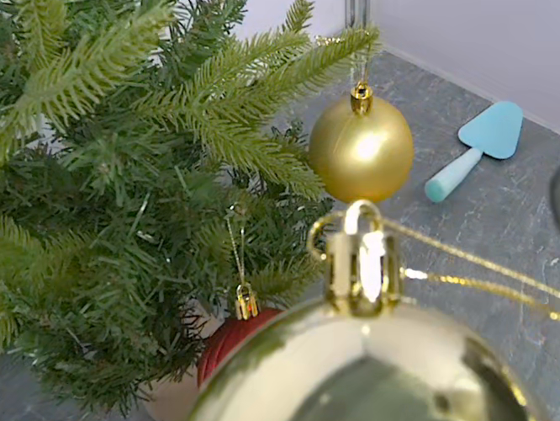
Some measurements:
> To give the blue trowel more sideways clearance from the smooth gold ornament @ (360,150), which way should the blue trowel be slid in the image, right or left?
right
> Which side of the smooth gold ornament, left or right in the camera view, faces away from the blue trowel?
left
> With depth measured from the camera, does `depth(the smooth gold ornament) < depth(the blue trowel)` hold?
yes
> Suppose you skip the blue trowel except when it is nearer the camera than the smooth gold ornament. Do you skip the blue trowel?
yes
